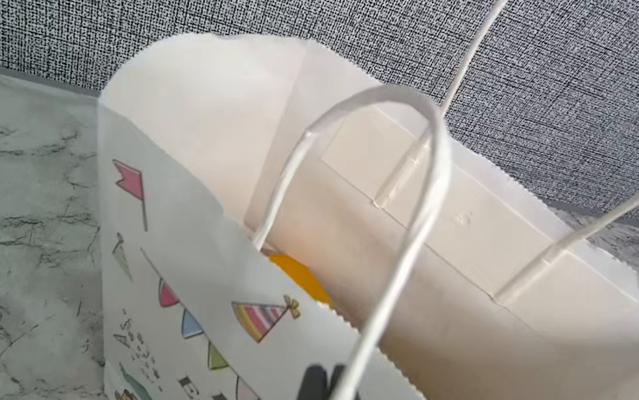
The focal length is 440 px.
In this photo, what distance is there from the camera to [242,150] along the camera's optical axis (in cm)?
22.3

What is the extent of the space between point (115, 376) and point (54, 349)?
0.246 ft

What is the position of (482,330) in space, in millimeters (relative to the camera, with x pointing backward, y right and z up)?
(-232, 83, -60)

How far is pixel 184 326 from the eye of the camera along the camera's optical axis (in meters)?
0.169

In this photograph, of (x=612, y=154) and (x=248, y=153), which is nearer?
(x=248, y=153)

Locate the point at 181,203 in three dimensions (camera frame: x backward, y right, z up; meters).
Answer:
(-0.137, -0.043, 0.000)

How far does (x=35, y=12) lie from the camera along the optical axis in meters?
0.430

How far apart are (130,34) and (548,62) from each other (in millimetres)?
524

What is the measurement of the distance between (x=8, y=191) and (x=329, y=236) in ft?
1.001

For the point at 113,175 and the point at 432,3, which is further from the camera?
the point at 432,3

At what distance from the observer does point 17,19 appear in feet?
1.418

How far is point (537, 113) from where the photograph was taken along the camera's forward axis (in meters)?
0.620

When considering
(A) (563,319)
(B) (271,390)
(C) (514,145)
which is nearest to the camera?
(B) (271,390)

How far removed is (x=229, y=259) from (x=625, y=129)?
0.745m

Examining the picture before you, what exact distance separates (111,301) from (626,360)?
0.234 metres

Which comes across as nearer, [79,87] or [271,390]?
[271,390]

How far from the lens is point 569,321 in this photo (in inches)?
8.15

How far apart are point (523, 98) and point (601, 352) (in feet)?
1.525

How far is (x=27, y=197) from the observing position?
1.244ft

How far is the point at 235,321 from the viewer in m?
0.145

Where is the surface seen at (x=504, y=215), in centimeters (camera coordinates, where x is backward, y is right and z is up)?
(-19.8, 8.3, -0.5)

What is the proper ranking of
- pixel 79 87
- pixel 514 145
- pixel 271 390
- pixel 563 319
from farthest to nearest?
pixel 514 145 → pixel 79 87 → pixel 563 319 → pixel 271 390

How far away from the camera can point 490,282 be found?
0.216 m
